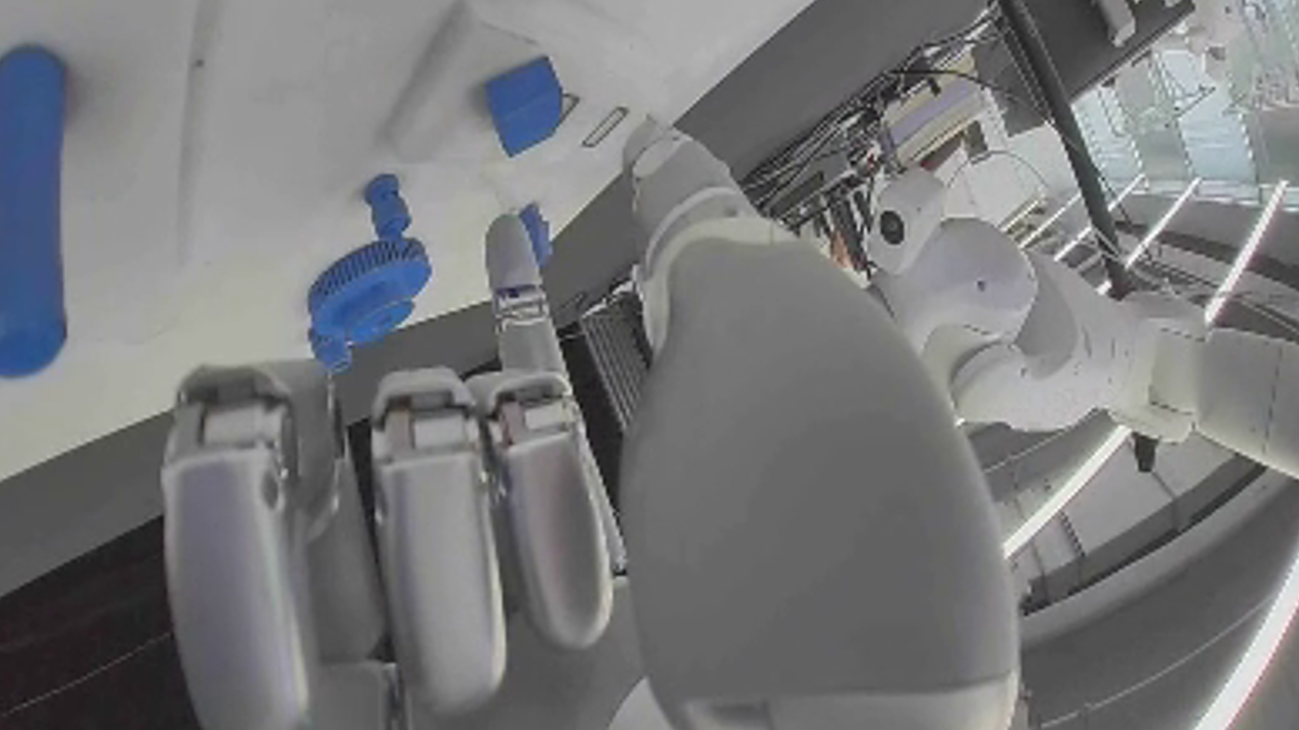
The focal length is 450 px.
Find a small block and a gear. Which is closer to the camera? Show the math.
Small block: at (520, 105), depth ≈ 12.7 cm
Gear: at (356, 313), depth ≈ 18.1 cm
Depths: 12.7 < 18.1
Closer to the camera: small block
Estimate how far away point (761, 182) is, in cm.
55.0
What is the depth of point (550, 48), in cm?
13.3
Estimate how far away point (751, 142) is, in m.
0.417
